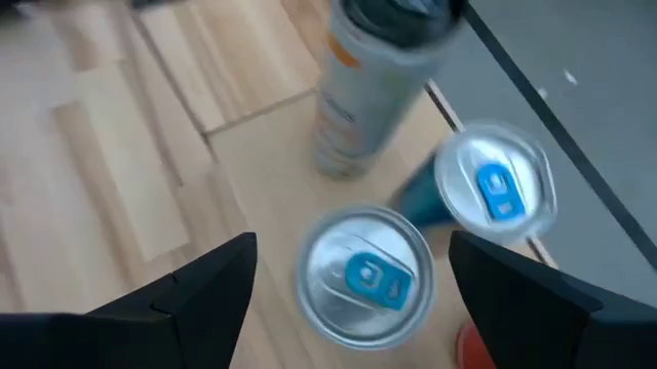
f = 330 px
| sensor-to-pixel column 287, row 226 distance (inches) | 10.2 |
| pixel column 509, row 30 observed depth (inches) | 58.0 |
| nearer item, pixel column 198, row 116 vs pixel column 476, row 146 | pixel column 476, row 146 |
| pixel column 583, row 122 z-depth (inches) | 53.7 |
